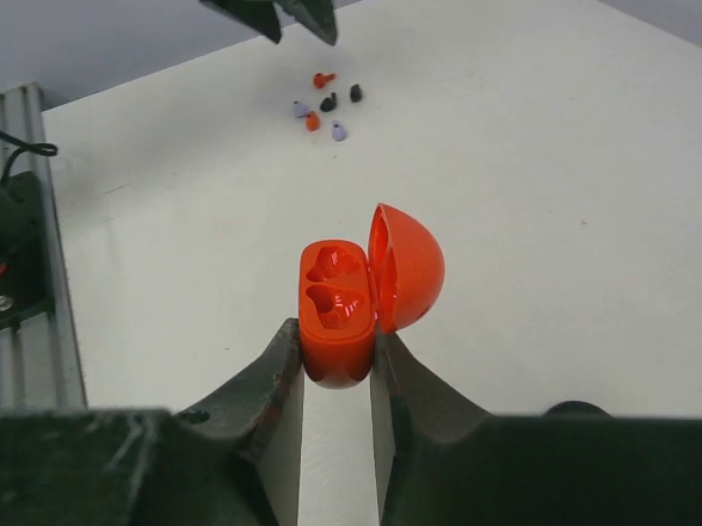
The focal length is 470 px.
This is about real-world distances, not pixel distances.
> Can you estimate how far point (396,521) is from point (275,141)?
about 0.456 m
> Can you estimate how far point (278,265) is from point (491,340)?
about 0.180 m
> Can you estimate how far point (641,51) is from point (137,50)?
about 0.658 m
